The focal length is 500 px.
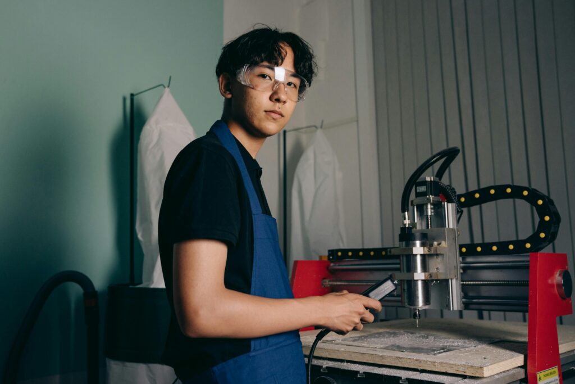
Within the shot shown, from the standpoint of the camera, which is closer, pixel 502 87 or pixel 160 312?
pixel 160 312

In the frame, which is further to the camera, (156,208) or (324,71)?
(324,71)

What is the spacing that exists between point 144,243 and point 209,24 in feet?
4.31

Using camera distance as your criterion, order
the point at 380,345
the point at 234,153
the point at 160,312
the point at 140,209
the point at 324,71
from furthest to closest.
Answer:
the point at 324,71
the point at 140,209
the point at 160,312
the point at 380,345
the point at 234,153

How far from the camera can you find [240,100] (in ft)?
3.59

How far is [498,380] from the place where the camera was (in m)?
1.06

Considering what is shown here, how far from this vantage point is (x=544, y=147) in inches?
87.5

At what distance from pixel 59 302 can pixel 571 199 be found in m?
2.13

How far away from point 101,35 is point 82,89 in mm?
272

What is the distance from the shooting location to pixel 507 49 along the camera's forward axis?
7.80ft

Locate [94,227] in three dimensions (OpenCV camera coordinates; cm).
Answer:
(-79, 15, 205)

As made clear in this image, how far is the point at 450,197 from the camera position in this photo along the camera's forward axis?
136 centimetres

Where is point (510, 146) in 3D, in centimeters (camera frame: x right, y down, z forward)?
(104, -21, 233)

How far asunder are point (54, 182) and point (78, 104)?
340mm

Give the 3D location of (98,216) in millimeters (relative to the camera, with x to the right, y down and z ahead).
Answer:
(-781, 100, 2070)

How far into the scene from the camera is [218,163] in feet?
2.89

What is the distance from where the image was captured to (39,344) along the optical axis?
185 centimetres

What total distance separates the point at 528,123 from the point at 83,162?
1947 mm

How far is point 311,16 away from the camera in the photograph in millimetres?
3145

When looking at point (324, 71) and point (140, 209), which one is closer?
point (140, 209)

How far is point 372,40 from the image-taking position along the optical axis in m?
2.95

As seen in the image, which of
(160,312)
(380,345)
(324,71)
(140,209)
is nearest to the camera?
(380,345)

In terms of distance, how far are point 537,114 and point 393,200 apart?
0.84 meters
